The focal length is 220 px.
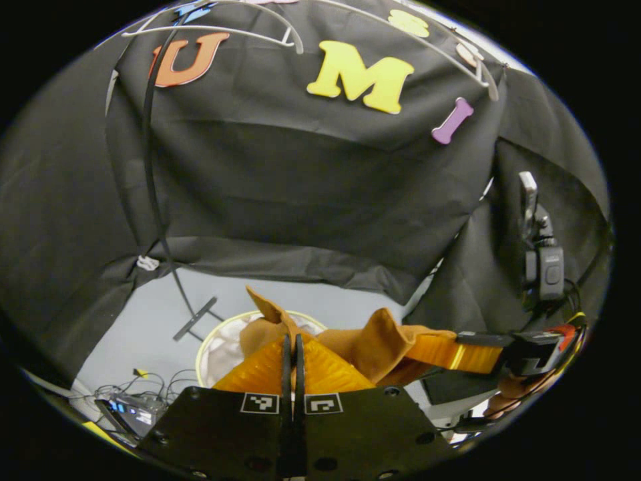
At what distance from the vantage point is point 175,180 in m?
0.664

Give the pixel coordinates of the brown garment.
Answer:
[383, 338]

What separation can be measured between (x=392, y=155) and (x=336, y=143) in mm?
225

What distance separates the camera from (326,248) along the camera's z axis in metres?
1.088

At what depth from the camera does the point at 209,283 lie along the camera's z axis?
3.604ft

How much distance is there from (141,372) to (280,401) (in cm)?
115.6

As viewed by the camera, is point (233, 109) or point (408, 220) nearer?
point (233, 109)

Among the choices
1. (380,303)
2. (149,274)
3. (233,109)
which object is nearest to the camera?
(233,109)

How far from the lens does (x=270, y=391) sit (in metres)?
0.070

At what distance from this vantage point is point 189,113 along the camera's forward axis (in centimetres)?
47.9

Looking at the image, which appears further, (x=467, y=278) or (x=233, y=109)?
(x=467, y=278)

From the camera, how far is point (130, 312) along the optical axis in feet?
2.456

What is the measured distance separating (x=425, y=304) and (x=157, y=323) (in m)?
1.487

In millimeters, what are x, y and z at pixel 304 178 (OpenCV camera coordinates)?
(-55, -266, 768)

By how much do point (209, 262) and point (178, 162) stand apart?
671mm

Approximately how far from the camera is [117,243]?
0.692 meters

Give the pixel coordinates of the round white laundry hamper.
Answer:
(217, 351)

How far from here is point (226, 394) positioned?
0.183 ft

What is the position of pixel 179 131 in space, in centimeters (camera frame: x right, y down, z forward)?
(-46.7, -43.1, 52.1)
